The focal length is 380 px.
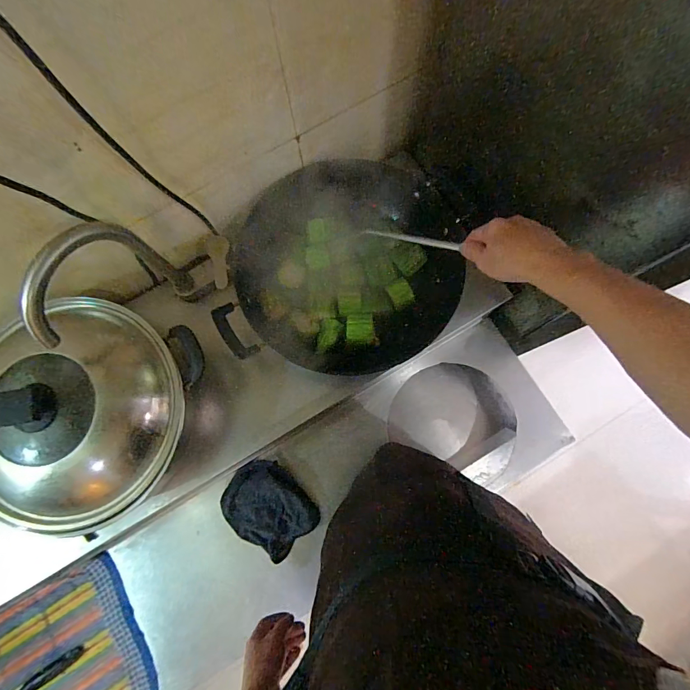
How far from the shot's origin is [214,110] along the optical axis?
1.613ft

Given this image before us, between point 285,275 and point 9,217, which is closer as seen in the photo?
point 9,217

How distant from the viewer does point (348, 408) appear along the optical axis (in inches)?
31.31

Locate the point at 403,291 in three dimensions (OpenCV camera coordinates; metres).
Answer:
(0.104, -0.095, 0.676)

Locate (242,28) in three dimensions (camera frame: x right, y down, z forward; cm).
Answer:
(-11.4, -35.2, 42.5)

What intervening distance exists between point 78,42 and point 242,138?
0.709 ft

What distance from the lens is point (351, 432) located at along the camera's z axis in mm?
793

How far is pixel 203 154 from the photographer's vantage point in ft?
1.78

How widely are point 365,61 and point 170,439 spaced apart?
0.63m

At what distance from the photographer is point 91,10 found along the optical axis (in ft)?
1.16

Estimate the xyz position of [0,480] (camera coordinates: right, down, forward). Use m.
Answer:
(-0.493, 0.194, 0.546)

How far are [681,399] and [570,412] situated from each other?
1.10 metres

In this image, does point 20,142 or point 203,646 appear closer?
point 20,142

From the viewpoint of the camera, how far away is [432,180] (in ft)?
2.16

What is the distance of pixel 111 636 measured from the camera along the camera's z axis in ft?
2.33

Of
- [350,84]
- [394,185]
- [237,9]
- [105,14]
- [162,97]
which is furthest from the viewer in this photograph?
[394,185]

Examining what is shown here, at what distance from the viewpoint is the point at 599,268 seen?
0.36 meters

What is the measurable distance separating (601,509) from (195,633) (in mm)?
1213

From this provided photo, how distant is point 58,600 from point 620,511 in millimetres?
1473

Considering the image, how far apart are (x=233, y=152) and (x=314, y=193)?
171 millimetres

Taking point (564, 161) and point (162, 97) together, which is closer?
point (162, 97)

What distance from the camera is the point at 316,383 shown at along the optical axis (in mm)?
670

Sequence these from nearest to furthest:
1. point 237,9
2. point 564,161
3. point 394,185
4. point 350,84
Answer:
point 237,9 < point 564,161 < point 350,84 < point 394,185
